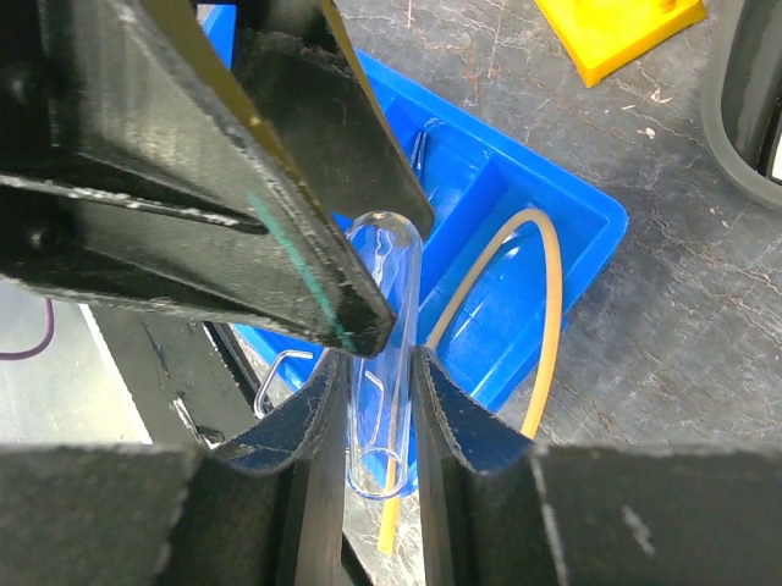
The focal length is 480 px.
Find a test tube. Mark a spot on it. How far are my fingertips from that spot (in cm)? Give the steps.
Where the fingertips would meet: at (382, 360), depth ≈ 14.9 cm
Test tube: at (375, 446), depth ≈ 12.9 cm
Forward = object depth − fingertip depth = 12.9 − 14.9 = -2.0 cm
Right of the fingertips ≈ -0.2 cm
Down from the fingertips ≈ 2.0 cm
Distance = √(forward² + right² + down²) = √((-2.0)² + (-0.2)² + 2.0²) = 2.8 cm
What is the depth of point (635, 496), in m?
0.031
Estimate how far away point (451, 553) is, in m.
0.068
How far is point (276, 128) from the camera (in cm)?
15.4
